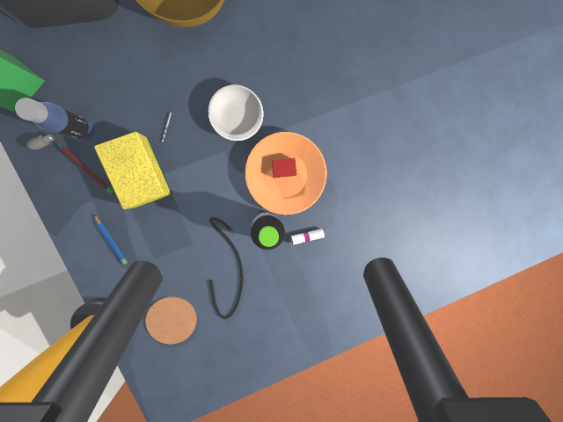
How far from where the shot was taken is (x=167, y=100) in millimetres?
418

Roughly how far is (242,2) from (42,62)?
369 millimetres

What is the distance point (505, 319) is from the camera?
133.2 cm

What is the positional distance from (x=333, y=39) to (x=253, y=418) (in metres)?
1.679

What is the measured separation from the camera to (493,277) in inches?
20.35

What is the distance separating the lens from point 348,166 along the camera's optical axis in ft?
1.518

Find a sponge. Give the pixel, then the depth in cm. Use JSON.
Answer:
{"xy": [133, 170], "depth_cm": 38.4}

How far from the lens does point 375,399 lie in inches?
50.62

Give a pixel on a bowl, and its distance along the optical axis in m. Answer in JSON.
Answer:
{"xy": [236, 112], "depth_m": 0.428}

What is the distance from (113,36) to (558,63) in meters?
0.910

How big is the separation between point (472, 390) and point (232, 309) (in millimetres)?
1762

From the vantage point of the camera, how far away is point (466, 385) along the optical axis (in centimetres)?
134.0

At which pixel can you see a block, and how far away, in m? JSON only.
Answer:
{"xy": [284, 167], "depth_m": 0.426}

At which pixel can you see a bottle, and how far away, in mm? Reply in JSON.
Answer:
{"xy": [267, 230], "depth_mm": 337}

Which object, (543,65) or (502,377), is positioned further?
(502,377)

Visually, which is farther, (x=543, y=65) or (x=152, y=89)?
(x=543, y=65)

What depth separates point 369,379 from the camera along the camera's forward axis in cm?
127.2

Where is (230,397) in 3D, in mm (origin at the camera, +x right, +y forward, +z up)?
(-107, 476, -395)

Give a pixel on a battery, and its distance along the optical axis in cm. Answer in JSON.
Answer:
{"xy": [307, 236], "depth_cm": 44.7}

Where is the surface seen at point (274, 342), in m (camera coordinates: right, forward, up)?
(-0.014, 0.476, -0.278)

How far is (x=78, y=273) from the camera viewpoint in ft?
1.398

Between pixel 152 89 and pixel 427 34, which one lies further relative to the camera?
pixel 427 34

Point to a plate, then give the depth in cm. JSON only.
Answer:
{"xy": [290, 187], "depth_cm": 45.0}
